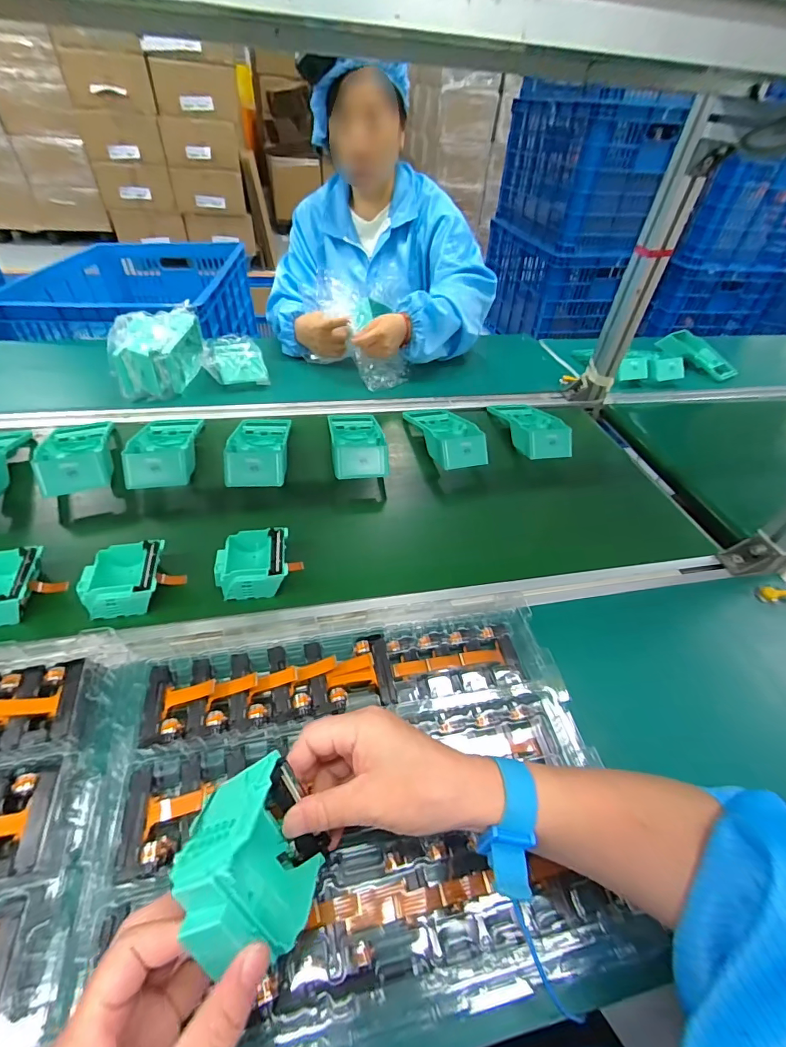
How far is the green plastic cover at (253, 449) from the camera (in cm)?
66.8
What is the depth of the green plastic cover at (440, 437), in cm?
72.4
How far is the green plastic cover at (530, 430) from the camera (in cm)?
75.8
